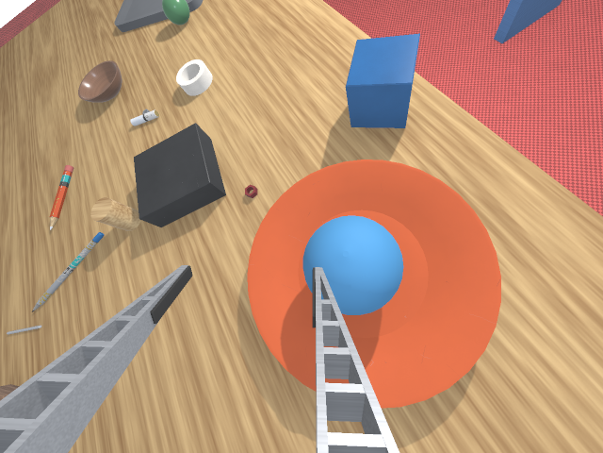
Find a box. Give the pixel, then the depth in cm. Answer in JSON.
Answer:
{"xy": [177, 176], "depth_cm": 28.5}

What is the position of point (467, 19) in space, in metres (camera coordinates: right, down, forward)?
(0.781, -0.972, 1.173)

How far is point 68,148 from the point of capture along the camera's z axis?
424 millimetres

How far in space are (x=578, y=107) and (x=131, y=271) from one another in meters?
1.46

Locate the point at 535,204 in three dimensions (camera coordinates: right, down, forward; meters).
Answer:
(0.194, -0.018, 0.207)

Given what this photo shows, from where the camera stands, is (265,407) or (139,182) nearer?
(265,407)

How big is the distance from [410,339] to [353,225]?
0.10 metres

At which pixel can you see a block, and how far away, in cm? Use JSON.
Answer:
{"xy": [382, 81], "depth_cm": 21.9}

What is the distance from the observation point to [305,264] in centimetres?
18.0

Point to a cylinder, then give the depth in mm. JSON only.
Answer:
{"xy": [115, 214], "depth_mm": 294}

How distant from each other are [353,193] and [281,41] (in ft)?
0.90

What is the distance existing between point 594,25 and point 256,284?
5.486ft

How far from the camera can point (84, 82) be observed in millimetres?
435

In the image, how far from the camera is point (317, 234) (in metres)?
0.18

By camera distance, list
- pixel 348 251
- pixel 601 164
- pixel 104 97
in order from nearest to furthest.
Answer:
pixel 348 251 < pixel 104 97 < pixel 601 164

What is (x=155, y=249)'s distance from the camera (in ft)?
0.99

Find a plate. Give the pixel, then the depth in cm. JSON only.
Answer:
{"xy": [428, 298], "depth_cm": 20.3}

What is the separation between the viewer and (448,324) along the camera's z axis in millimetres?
187

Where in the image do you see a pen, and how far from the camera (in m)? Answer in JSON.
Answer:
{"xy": [69, 270], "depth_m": 0.324}

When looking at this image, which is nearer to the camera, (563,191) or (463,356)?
(463,356)

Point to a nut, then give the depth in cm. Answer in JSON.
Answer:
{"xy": [249, 190], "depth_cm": 28.9}

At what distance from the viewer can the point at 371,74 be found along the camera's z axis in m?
0.23

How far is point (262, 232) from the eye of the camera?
24.3 centimetres
